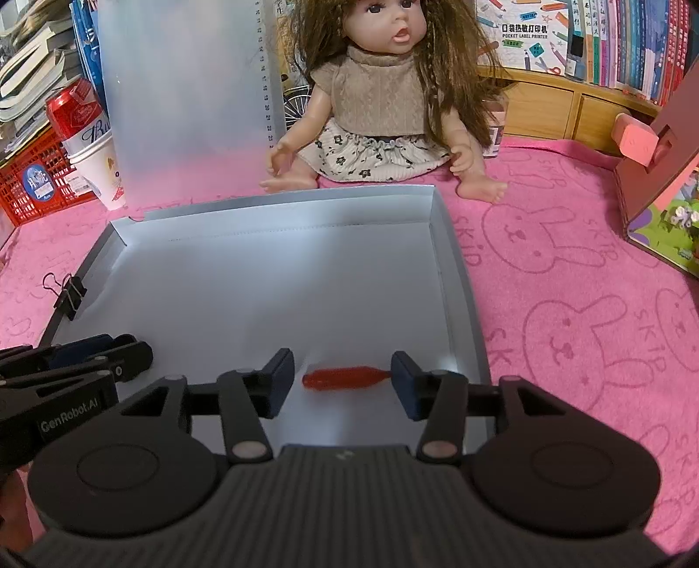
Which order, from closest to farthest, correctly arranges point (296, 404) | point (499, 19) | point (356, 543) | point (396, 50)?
point (356, 543)
point (296, 404)
point (396, 50)
point (499, 19)

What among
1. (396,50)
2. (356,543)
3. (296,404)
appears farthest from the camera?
(396,50)

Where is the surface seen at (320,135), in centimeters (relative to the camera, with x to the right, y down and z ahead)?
(-2.5, -13.9, 29.7)

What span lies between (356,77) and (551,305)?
239 millimetres

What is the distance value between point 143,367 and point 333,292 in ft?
0.45

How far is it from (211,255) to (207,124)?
0.15 m

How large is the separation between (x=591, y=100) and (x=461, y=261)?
1.052 feet

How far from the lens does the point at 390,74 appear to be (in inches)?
9.21

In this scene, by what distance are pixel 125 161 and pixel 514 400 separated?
16.59 inches

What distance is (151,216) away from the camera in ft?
0.84

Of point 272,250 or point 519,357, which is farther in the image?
point 272,250

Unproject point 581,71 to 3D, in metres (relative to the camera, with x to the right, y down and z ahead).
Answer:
(0.280, -0.245, 0.249)

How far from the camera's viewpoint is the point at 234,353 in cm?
18.7

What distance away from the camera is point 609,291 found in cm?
18.6

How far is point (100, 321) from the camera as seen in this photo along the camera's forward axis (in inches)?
8.38

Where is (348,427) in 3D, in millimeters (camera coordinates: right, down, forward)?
(2, 76, 153)

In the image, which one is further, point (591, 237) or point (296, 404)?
point (591, 237)

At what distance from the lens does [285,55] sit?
0.25m

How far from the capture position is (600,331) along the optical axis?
0.17 m

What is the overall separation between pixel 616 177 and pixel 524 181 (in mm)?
117

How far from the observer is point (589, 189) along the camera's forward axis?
0.26 meters

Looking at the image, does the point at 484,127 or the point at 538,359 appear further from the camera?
the point at 484,127

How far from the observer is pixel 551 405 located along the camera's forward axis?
0.07m
